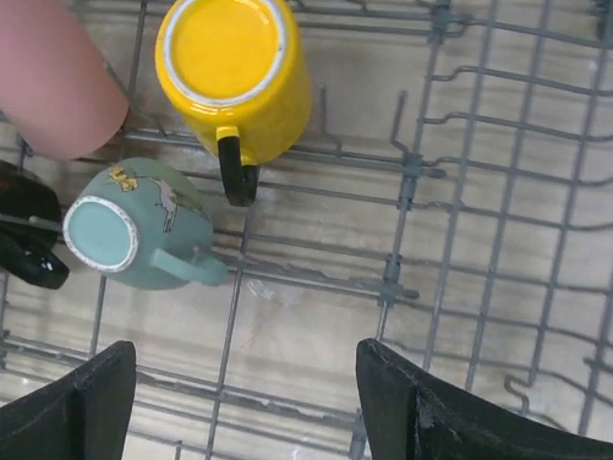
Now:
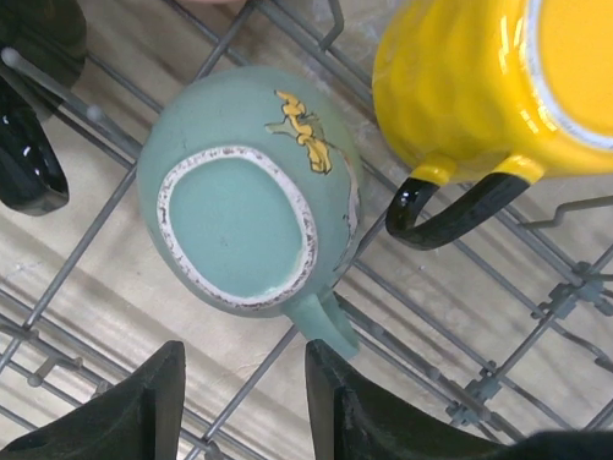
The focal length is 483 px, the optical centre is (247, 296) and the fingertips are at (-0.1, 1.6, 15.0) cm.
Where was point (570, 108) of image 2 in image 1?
[215, 94]
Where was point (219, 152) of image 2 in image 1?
[77, 203]
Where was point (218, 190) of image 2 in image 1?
[85, 220]
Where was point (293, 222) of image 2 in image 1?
[117, 216]
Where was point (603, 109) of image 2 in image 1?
[238, 80]
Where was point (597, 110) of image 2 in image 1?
[235, 84]
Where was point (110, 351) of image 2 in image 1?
[156, 371]
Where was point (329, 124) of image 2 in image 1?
[145, 168]
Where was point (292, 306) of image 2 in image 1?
[150, 259]
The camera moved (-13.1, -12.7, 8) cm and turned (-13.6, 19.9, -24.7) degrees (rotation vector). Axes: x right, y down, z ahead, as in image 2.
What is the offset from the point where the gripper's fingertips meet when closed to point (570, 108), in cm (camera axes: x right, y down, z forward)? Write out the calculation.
Same point in image 1: (215, 94)
Lens distortion: small
Corrected for the turn = (215, 94) rotated by (13.6, -19.9, 24.7) degrees = (161, -107)
Parallax in x = 161 − 570 = -409 px
Pixels from centre = 161 − 247 = -86 px
Depth = (focal length × move right − pixels from centre × move ahead) ÷ parallax = (483 × (-13.1) − (-86) × 8) ÷ (-409) = (-6327.3 − (-688)) ÷ (-409) = -5639.3 ÷ (-409) = 13.8 cm
Right of the camera ≈ 9.4 cm
Down from the camera ≈ -5.5 cm
From the fingertips = (right, down, depth) − fingertips = (9.4, -5.5, 13.8) − (-0.1, 1.6, 15.0) = (9.5, -7.1, -1.2) cm
Between the fingers? no
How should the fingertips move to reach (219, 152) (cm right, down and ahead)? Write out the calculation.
Same point in image 1: (77, 203)
Lens distortion: small
Corrected for the turn = (77, 203) rotated by (13.6, -19.9, 24.7) degrees = (-68, -85)
Parallax in x = -68 − 219 = -287 px
Pixels from centre = -68 − 247 = -315 px
Depth = (focal length × move right − pixels from centre × move ahead) ÷ parallax = (483 × (-13.1) − (-315) × 8) ÷ (-287) = (-6327.3 − (-2520)) ÷ (-287) = -3807.3 ÷ (-287) = 13.3 cm
Right of the camera = (x − centre x) × depth ÷ focal length = (219 − 247) × 13.3 ÷ 483 = -0.8 cm
Down from the camera = (y − centre y) × depth ÷ focal length = (152 − 296) × 13.3 ÷ 483 = -4.0 cm
From the fingertips = (right, down, depth) − fingertips = (-0.8, -4.0, 13.3) − (-0.1, 1.6, 15.0) = (-0.7, -5.6, -1.7) cm
Between the fingers? no
